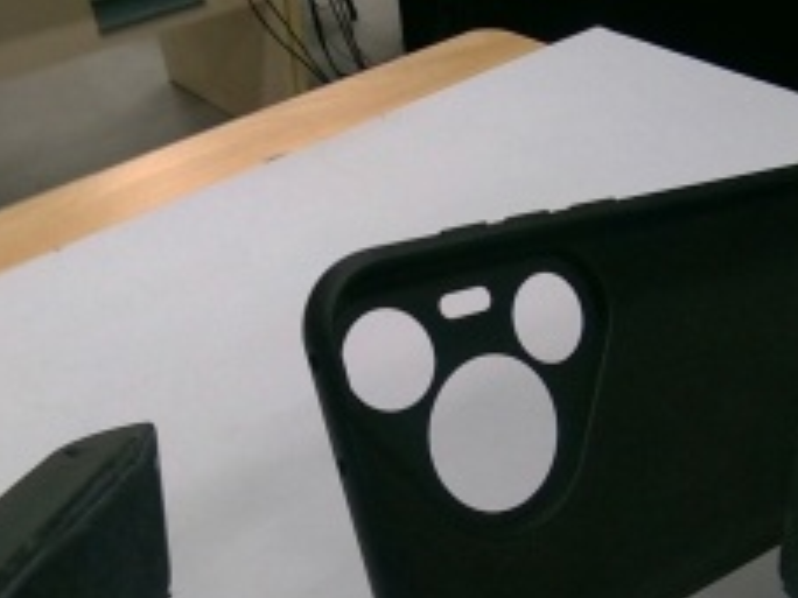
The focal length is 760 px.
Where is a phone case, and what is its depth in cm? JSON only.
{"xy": [652, 431], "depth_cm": 15.8}
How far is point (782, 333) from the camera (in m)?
0.176
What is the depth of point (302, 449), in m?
0.268
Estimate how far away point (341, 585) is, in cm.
23.0
